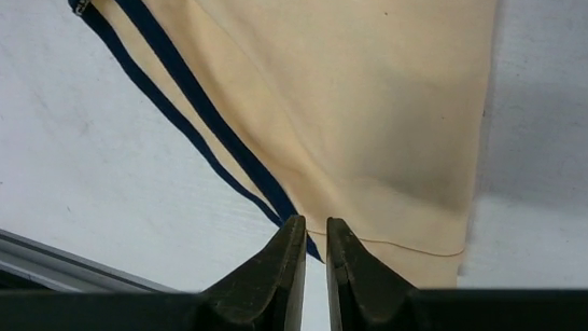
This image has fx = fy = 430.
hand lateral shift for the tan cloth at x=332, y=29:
right: 0.9 cm
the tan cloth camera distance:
15.7 cm
